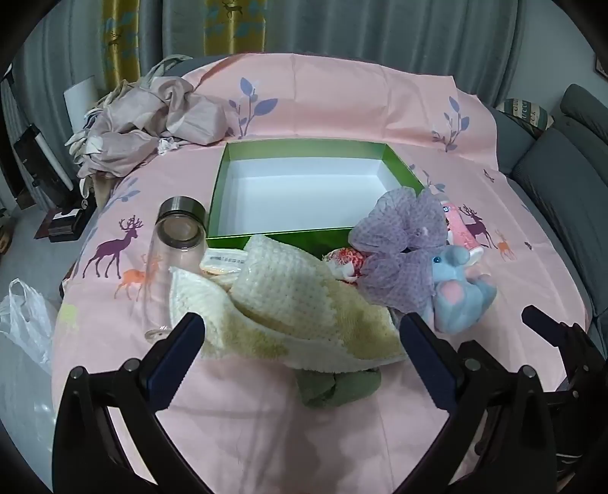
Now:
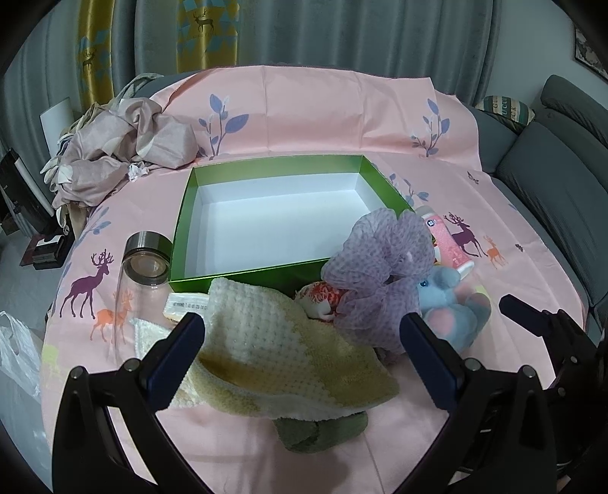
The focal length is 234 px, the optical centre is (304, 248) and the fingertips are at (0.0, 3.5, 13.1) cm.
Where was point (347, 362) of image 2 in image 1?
[366, 321]
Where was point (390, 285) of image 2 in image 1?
[408, 254]
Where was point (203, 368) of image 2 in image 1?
[238, 311]
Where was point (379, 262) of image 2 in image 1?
[400, 232]
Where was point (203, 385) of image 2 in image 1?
[236, 329]
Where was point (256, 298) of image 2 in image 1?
[291, 253]
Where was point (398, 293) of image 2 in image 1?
[414, 261]
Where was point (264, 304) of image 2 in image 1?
[298, 259]
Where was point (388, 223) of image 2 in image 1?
[408, 199]
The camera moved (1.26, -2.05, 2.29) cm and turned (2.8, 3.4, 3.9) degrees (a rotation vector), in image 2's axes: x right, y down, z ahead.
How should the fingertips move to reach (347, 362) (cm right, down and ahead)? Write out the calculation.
Same point in image 1: (366, 321)
Lens distortion: too large to triangulate
Depth ~ 16.4 cm
Right of the camera ~ 3.4 cm
Down from the camera ~ 8.9 cm
Offset = (right, down, depth) - fingertips = (3.4, 8.9, 16.4) - (0.0, 3.5, 13.1) = (3.4, 5.4, 3.3) cm
If I closed now, would that point be between the fingertips? no
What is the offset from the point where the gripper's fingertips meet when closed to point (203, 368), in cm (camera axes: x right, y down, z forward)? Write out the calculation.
Same point in image 1: (238, 311)
Lens distortion: too large to triangulate
Depth ~ 12.0 cm
Right of the camera ~ -6.2 cm
Down from the camera ~ 7.3 cm
Offset = (right, down, depth) - fingertips = (-6.2, 7.3, 12.0) - (0.0, 3.5, 13.1) = (-6.2, 3.8, -1.1) cm
If I closed now, would that point be between the fingertips? no
